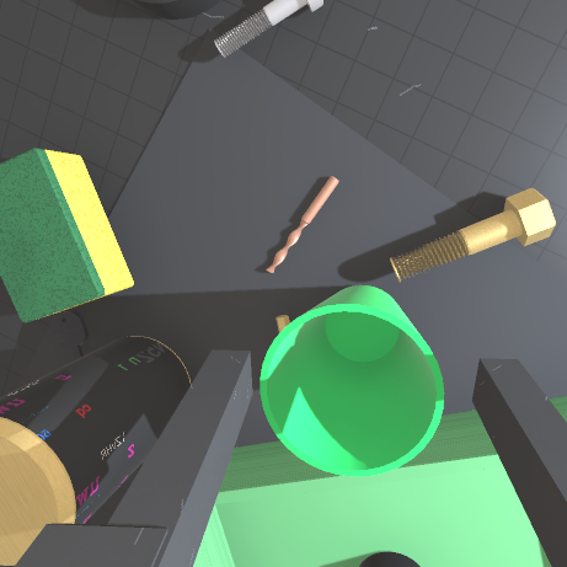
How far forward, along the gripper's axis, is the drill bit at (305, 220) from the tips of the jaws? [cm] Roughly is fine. Roughly 11 cm ahead of the tips.
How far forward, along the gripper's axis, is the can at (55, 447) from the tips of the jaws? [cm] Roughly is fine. Roughly 1 cm ahead of the tips.
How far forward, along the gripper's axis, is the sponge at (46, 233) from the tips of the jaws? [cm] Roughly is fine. Roughly 10 cm ahead of the tips.
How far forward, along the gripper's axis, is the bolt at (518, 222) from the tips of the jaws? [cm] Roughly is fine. Roughly 8 cm ahead of the tips.
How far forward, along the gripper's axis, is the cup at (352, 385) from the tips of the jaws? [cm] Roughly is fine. Roughly 7 cm ahead of the tips.
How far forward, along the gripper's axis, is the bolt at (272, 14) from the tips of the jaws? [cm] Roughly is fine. Roughly 13 cm ahead of the tips.
